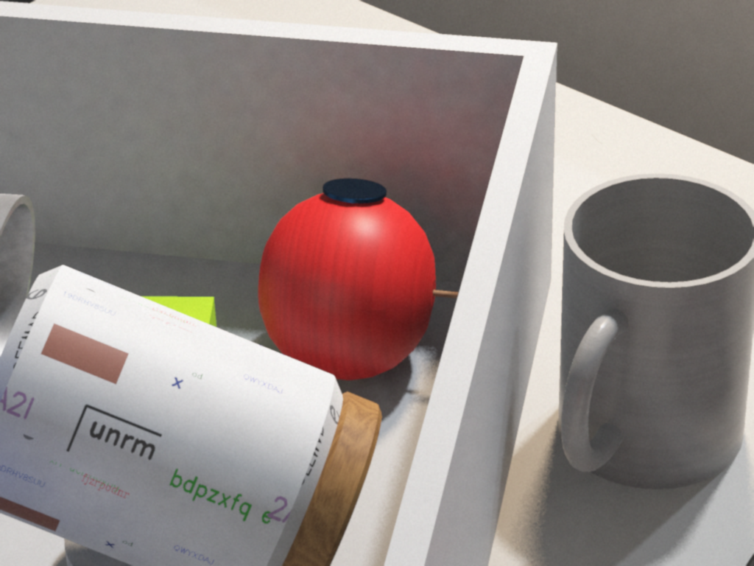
Operator: distance camera the mug at pixel (654, 331)
Measure in centimetres. Round it.
Robot: Somewhere near 81cm.
Operator: What's the depth to pixel (709, 287)? Measure in centimetres. Round it.
Robot: Roughly 80cm.
Operator: how far away is pixel (363, 193) from the camera in this shot
Measure in centimetres. Round it.
Robot: 88cm, roughly.
Operator: Is the coin at pixel (354, 190) at less than 37cm from the camera?
Robot: No.
Operator: Depth of pixel (68, 244) from the viewer? Measure in centimetres. Round it.
Robot: Pixel (68, 244) sits about 99cm away.
